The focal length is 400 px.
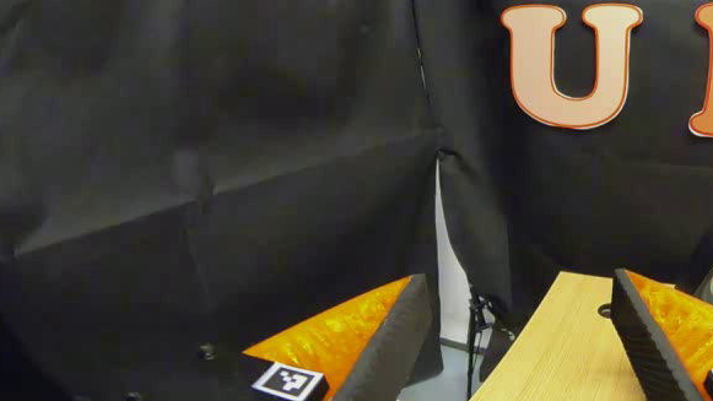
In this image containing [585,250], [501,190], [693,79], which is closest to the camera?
[693,79]

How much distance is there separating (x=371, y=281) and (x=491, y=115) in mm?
559

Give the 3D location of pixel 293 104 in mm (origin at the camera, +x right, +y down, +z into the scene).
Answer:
(-120, -185, 691)

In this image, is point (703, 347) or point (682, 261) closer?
point (703, 347)

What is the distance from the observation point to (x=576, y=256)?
90.0 cm

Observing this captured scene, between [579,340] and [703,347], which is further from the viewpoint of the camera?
[579,340]

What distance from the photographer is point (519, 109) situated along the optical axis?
852 mm

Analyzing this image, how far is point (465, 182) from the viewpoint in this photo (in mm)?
1034

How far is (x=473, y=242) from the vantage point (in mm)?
1099

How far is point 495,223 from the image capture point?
107.3 cm

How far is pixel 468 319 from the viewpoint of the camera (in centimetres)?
125.7

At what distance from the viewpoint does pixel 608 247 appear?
0.805 meters

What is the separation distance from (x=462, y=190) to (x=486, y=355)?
68.7cm

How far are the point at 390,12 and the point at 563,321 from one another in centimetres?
86.8

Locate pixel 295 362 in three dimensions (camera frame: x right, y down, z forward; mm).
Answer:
(-23, 55, 110)

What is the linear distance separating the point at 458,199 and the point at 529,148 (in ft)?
0.879

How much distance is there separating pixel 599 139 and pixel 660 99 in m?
0.173

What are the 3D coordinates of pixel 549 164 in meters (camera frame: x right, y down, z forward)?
(0.453, -0.088, 0.843)

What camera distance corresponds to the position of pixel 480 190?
3.398 ft

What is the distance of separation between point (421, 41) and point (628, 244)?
78.5 cm

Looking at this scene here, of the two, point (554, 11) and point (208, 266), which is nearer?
point (208, 266)

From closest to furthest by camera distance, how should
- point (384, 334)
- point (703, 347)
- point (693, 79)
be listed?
point (703, 347)
point (384, 334)
point (693, 79)

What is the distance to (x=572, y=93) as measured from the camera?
2.365 feet
